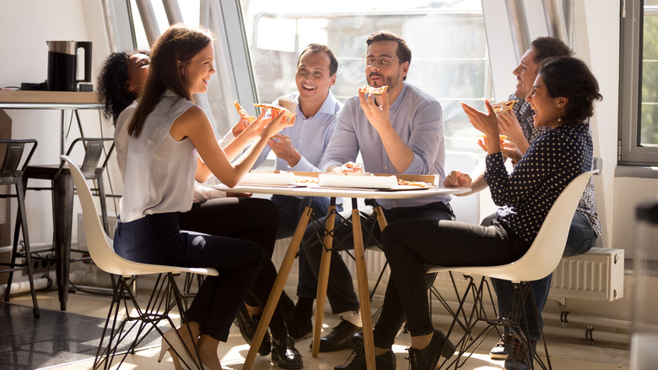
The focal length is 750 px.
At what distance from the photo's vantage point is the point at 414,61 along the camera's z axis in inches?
170

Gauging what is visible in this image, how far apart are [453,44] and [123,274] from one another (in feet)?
7.90

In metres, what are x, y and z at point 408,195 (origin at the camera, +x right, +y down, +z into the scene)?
(0.27, 0.04, 2.56)

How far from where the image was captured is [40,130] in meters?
4.54

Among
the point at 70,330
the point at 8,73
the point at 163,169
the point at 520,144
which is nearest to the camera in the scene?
the point at 163,169

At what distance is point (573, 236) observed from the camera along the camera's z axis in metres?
3.12

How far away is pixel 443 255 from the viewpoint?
268 cm

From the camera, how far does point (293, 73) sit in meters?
4.62

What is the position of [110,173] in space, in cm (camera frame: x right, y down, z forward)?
(-145, -8, 498)

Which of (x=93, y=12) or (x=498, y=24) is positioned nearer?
(x=498, y=24)

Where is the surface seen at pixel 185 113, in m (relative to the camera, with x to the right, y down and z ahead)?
(-0.50, -0.25, 2.59)

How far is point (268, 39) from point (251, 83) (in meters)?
0.29

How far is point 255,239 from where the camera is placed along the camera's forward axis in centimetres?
308

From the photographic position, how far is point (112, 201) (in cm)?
508

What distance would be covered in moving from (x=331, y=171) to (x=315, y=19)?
5.01ft

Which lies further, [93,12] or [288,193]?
[93,12]

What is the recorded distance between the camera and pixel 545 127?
3156 mm

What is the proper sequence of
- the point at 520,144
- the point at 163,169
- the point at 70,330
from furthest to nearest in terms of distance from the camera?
the point at 70,330 > the point at 520,144 > the point at 163,169

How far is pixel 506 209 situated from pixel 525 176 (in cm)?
24

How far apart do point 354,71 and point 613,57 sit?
1.46 meters

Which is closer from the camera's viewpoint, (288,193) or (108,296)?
(288,193)

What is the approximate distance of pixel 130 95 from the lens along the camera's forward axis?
10.4 feet

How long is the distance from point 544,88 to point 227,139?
1354 mm
